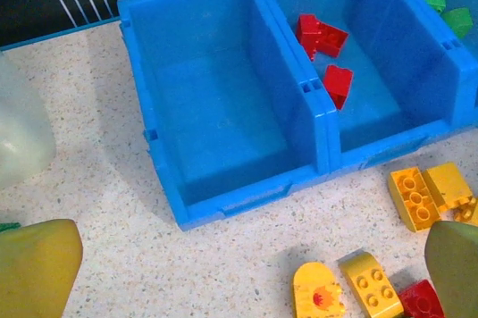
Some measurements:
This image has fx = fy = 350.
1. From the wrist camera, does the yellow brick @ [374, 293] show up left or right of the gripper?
Right for the yellow brick @ [374, 293].
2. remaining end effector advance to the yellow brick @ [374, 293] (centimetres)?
14.1 centimetres forward.
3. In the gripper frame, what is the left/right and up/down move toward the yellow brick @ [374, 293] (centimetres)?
Move the gripper 11.4 centimetres right and 22.0 centimetres down.
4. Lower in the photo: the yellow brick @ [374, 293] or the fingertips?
The yellow brick @ [374, 293] is lower in the photo.
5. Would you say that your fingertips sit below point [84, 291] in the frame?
No.
